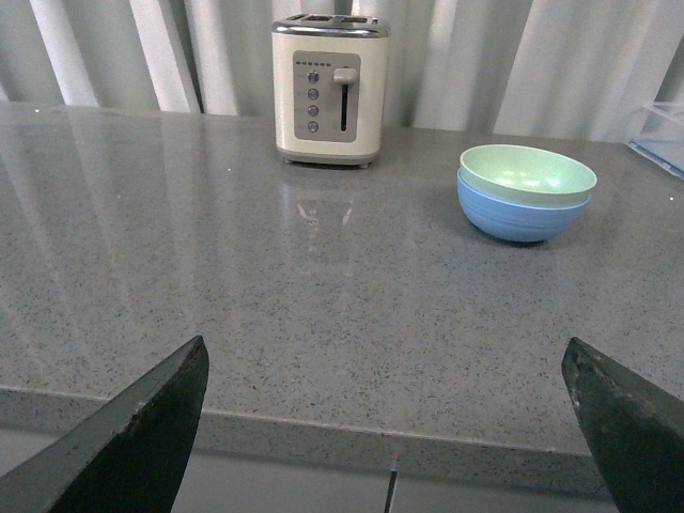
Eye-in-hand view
* **more distant of pixel (425, 156) / pixel (403, 263):** pixel (425, 156)
* **pixel (539, 100)/pixel (636, 382) closer to camera:** pixel (636, 382)
* **pixel (237, 59) distance from viewpoint:** 0.808 m
* **pixel (636, 310) distance from viewpoint:** 0.359 m
